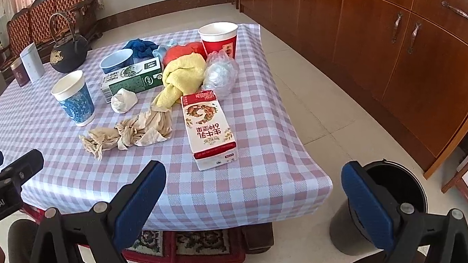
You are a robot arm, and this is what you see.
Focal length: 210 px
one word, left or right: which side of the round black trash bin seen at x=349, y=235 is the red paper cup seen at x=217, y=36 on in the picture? left
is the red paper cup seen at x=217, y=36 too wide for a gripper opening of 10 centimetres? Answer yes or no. no
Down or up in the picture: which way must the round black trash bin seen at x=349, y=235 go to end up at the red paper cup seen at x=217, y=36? up
